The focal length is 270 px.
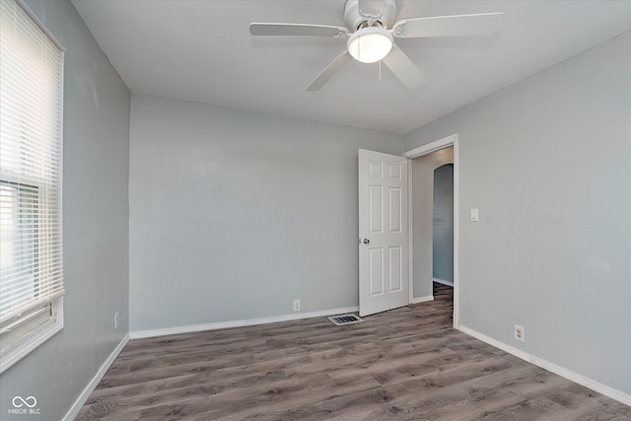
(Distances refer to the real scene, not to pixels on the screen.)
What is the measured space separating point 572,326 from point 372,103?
255 cm

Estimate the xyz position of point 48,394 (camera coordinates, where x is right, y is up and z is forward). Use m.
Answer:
(-1.33, -0.92, 1.37)

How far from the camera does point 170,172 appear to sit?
9.17ft

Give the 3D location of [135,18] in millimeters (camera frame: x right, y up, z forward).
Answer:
(-1119, 1196, 1705)

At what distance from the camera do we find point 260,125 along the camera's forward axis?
3.15 meters

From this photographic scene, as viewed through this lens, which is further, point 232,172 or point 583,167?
point 232,172

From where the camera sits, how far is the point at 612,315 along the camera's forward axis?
1.83 meters

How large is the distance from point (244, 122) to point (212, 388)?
2517 millimetres

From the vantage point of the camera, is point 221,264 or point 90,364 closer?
point 90,364

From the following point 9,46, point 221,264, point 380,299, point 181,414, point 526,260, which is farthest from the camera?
point 380,299

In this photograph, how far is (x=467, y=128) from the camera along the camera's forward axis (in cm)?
288

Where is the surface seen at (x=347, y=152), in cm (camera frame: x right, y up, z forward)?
(42, 76, 357)

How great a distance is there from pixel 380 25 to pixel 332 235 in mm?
2376

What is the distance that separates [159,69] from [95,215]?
1283mm

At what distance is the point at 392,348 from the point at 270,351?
3.62ft

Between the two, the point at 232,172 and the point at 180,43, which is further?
the point at 232,172

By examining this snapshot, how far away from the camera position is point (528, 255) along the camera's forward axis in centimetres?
232

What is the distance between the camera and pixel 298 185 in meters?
3.29

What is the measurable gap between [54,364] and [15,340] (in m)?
0.35

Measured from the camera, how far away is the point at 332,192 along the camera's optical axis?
347 cm

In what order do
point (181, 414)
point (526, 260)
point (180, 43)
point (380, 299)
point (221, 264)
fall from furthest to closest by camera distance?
1. point (380, 299)
2. point (221, 264)
3. point (526, 260)
4. point (180, 43)
5. point (181, 414)

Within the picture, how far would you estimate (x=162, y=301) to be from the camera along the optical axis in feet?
9.02

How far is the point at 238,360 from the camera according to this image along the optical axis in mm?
2277
